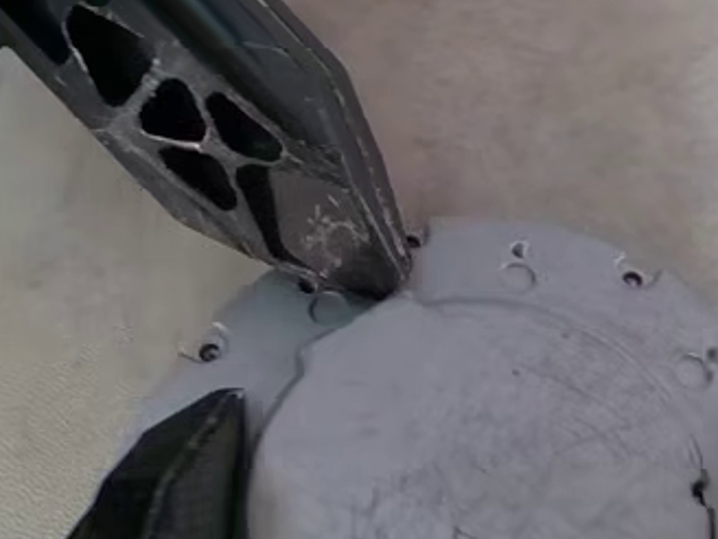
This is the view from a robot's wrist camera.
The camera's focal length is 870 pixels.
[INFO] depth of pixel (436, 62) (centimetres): 17.7
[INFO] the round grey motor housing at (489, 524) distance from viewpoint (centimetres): 9.2
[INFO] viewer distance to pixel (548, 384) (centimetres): 10.1
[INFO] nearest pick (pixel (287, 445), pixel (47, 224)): pixel (287, 445)
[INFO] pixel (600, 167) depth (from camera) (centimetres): 15.9
